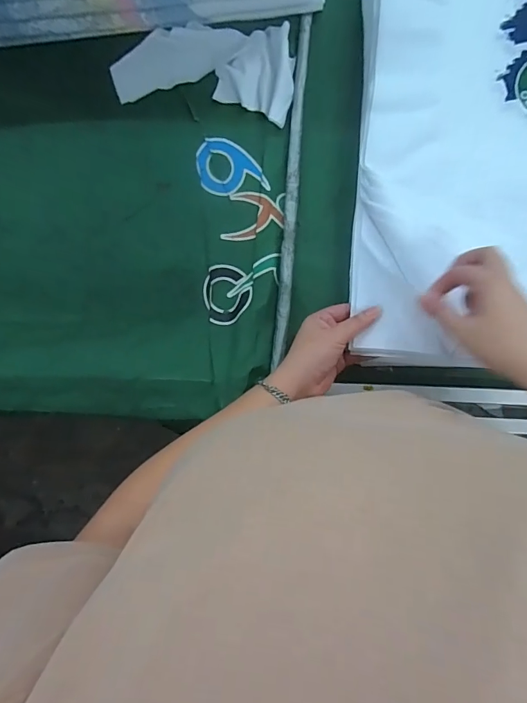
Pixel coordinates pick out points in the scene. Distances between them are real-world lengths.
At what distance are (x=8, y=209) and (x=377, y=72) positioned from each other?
1.601 feet

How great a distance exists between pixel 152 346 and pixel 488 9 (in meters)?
0.54

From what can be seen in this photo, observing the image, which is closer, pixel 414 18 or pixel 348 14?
pixel 414 18

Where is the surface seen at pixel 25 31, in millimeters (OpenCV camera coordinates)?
(-295, -397, 520)

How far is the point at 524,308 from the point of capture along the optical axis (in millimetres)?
352

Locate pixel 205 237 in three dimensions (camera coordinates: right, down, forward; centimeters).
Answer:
(-7.3, -14.4, 53.0)

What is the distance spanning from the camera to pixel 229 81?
1.704ft

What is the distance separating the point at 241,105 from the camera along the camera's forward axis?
1.713ft

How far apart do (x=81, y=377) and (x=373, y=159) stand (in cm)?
43.0

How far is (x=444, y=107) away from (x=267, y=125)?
8.04 inches

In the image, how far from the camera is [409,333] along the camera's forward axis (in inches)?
17.95

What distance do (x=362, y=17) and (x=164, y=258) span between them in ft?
1.25

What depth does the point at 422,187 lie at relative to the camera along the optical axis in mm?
469

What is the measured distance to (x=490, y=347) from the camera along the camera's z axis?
366mm

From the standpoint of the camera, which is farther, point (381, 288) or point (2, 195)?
point (2, 195)

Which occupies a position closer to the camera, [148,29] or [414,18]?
[414,18]

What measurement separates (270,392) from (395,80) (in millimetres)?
372

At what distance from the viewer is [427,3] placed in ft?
1.52

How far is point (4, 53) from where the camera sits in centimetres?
54.7

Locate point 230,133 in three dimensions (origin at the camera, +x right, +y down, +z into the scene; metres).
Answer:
(-0.042, -0.275, 0.530)

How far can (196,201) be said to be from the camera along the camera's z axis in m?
0.53
